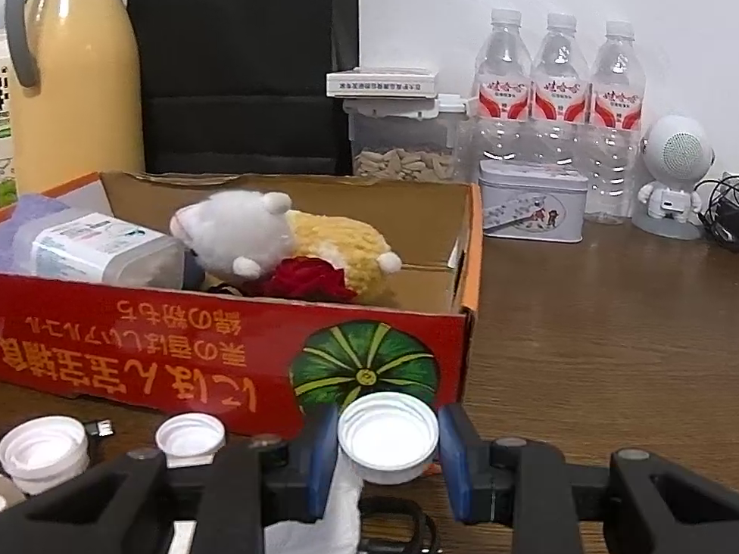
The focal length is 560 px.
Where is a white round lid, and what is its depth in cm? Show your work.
Position in the image: (388, 432)
Opposite edges: (338, 432), (437, 432)
Span in pixels = 437 - 338 = 99 px
Real span: about 2.2 cm
Distance = focal length * real span / span in pixels = 560 * 2.2 / 99 = 12.4 cm
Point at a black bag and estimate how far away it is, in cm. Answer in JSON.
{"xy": [245, 5], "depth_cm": 50.7}
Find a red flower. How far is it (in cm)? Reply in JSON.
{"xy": [300, 278], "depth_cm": 28.6}
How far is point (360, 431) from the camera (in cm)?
12.2
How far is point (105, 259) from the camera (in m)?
0.25
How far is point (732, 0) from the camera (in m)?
0.51
